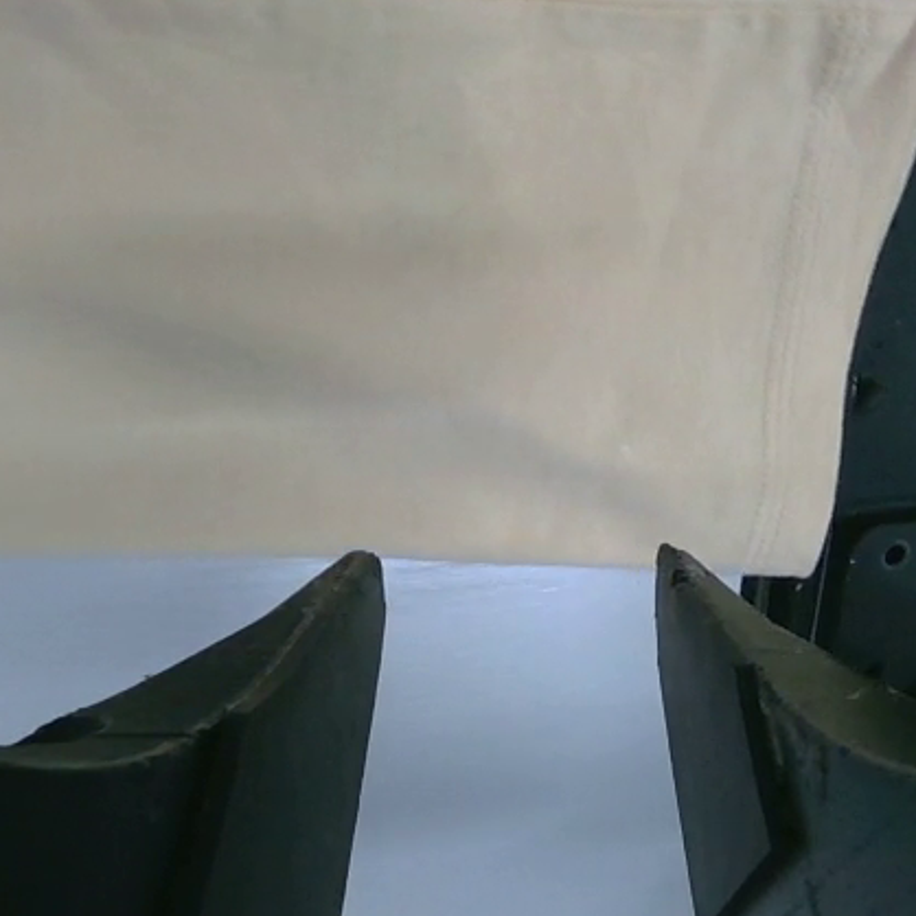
The yellow shirt @ x=347, y=244 sits 18.8 cm from the camera.
